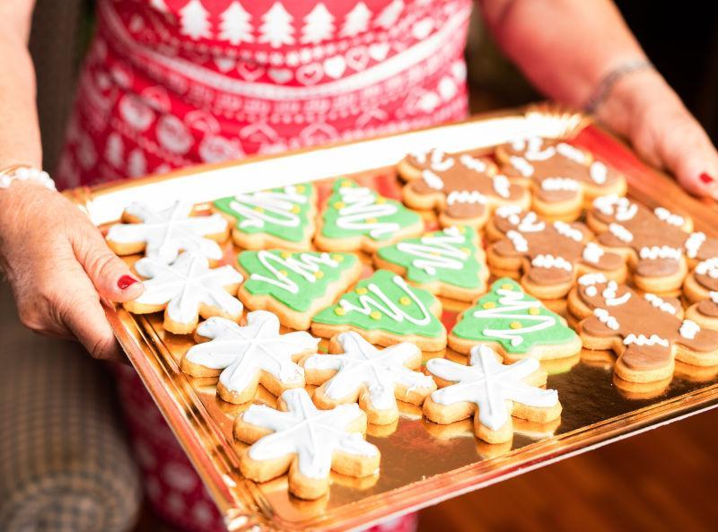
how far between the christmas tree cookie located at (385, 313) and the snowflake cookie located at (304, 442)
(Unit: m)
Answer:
roughly 0.130 m
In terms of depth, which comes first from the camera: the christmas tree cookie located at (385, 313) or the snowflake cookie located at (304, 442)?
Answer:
the snowflake cookie
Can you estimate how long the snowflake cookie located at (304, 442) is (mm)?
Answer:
roughly 71 mm
